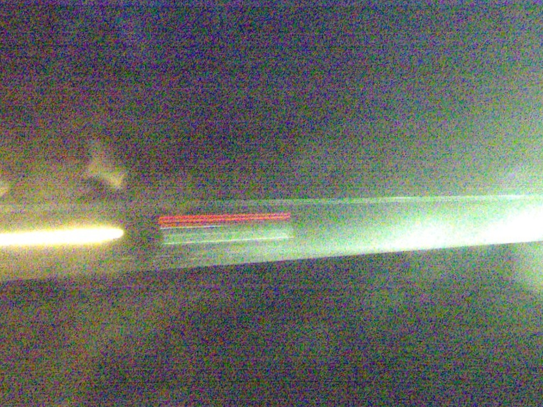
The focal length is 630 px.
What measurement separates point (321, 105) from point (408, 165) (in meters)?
8.66

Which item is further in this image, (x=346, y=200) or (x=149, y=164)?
(x=346, y=200)

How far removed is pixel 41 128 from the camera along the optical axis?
107ft

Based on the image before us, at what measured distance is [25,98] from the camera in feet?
122

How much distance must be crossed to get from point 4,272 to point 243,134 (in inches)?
1201

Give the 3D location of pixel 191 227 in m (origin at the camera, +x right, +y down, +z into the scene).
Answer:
(-1.50, 0.41, 11.92)

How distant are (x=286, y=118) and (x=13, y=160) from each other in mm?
19150

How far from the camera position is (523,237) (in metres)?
7.08

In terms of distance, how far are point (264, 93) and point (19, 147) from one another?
18024mm

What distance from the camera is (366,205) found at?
37.0 metres

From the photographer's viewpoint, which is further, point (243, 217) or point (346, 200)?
point (346, 200)

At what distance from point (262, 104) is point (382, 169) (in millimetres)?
9311

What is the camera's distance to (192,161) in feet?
120

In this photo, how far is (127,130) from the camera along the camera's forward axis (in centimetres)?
3805

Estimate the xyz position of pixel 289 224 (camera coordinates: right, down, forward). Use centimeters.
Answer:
(36, 40, 1314)

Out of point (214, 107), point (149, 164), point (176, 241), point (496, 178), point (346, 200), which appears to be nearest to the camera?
point (176, 241)

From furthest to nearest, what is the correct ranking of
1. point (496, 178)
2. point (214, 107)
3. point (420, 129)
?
1. point (420, 129)
2. point (496, 178)
3. point (214, 107)

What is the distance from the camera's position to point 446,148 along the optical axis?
168 feet

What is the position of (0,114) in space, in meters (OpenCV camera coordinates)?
(-15.55, -4.95, 36.09)

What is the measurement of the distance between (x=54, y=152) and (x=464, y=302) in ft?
106

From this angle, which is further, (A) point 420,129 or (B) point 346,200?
(A) point 420,129

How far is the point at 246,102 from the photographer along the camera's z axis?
4394 cm

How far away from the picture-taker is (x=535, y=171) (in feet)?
175
